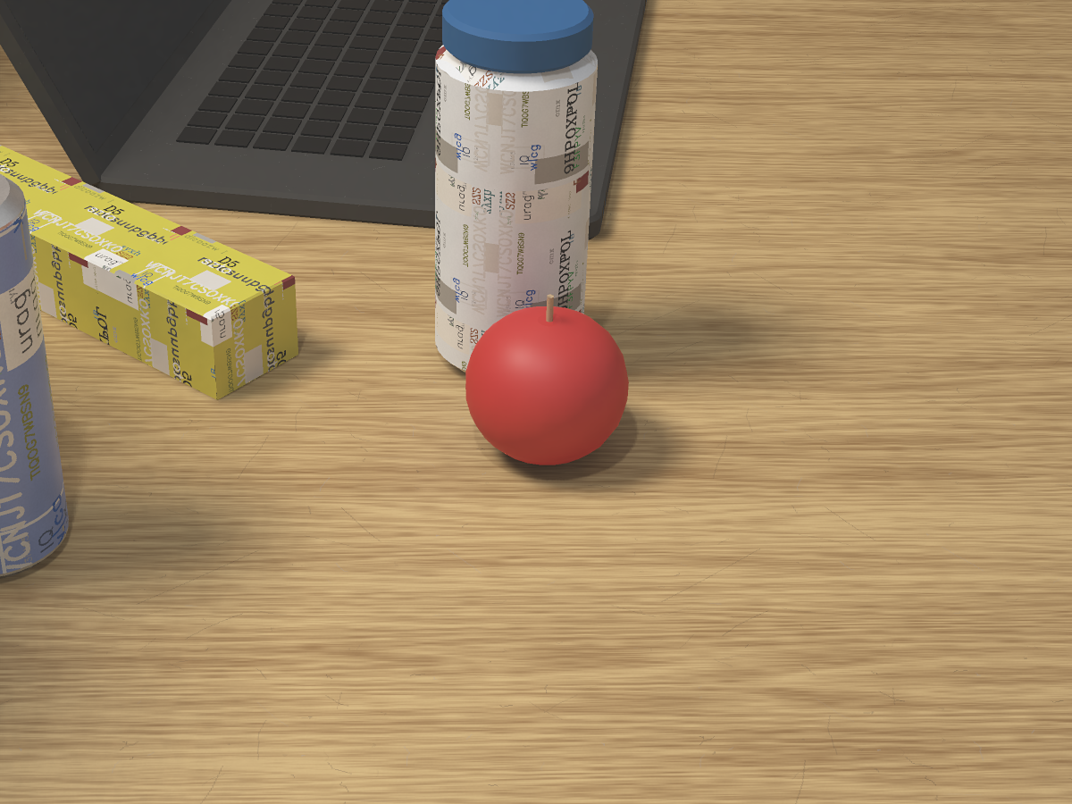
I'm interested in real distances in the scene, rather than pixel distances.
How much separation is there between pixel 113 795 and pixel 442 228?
264 millimetres

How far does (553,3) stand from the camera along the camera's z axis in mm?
670

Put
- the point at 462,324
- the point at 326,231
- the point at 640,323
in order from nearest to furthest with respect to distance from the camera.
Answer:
the point at 462,324 < the point at 640,323 < the point at 326,231

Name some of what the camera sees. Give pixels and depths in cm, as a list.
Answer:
- jar (511,163): 66.5 cm

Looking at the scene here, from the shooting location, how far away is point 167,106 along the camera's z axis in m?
0.910

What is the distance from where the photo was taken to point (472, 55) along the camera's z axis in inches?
25.61

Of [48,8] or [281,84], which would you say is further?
[281,84]

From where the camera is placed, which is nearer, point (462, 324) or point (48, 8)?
point (462, 324)

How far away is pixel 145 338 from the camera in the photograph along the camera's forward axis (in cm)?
72.0

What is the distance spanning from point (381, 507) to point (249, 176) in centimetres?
25.5

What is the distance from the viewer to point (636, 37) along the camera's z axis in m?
1.013

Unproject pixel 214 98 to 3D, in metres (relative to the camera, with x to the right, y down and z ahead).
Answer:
(-0.163, -0.154, 0.918)

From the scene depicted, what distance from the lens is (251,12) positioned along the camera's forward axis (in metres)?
1.022

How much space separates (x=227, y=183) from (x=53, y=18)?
11.3 centimetres

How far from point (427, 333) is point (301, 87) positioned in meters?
0.237

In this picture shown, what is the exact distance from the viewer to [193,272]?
715 mm

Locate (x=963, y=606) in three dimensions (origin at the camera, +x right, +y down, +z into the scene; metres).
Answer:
(0.146, 0.070, 0.616)

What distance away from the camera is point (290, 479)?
66.5cm
